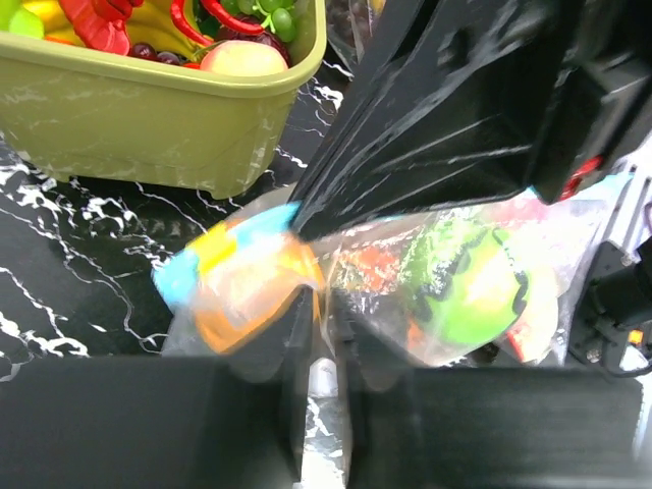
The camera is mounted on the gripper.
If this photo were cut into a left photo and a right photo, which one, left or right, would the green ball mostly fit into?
right
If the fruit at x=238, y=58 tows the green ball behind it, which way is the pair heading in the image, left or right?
left
